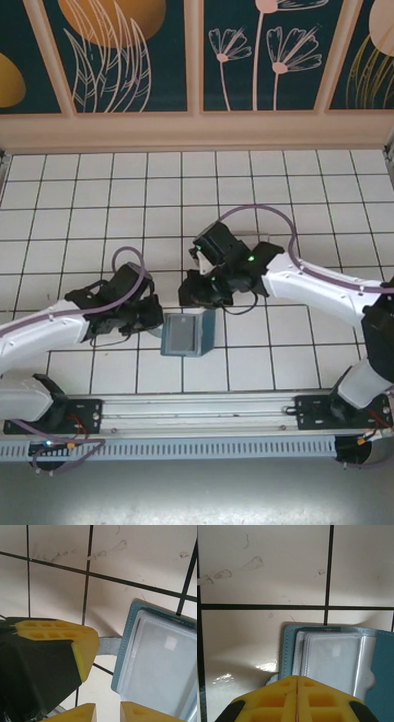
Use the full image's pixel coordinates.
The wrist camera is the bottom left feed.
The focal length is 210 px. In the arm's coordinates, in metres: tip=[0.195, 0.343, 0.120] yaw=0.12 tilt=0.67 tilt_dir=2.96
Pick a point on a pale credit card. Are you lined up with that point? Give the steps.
Pale credit card: at (167, 661)
Spot straight below the gripper: (180, 652)
Offset right in the image ≈ -0.010 m
Offset up in the image ≈ -0.012 m
Image right, in the arm's axes = (cos(yaw), sin(yaw)) = (cos(0.12), sin(0.12)) = (0.993, 0.120)
Image up, in the arm's axes = (-sin(yaw), cos(yaw)) = (-0.120, 0.993)
Move = offset right × image right + offset up × image up = -0.010 × (0.993, 0.120) + (-0.012) × (-0.120, 0.993) = (-0.008, -0.013) m
Goal = tip + move = (0.195, 0.343) + (-0.008, -0.013) = (0.187, 0.330) m
Distance to move = √((-0.008)² + (-0.013)²) = 0.015 m
Lined up (within 0.02 m)? 0.015 < 0.02, so yes
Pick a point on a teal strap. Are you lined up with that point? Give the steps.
Teal strap: at (108, 646)
Spot straight below the gripper: (180, 652)
Offset right in the image ≈ -0.078 m
Offset up in the image ≈ -0.013 m (measured parallel to the ground, though from here the point appears above the landing spot)
Image right, in the arm's axes = (cos(yaw), sin(yaw)) = (cos(0.12), sin(0.12)) = (0.993, 0.120)
Image up, in the arm's axes = (-sin(yaw), cos(yaw)) = (-0.120, 0.993)
Move = offset right × image right + offset up × image up = -0.078 × (0.993, 0.120) + (-0.013) × (-0.120, 0.993) = (-0.076, -0.022) m
Goal = tip + move = (0.195, 0.343) + (-0.076, -0.022) = (0.119, 0.321) m
Distance to move = √((-0.076)² + (-0.022)²) = 0.079 m
Lined up (within 0.02 m)? 0.079 ≥ 0.02, so no
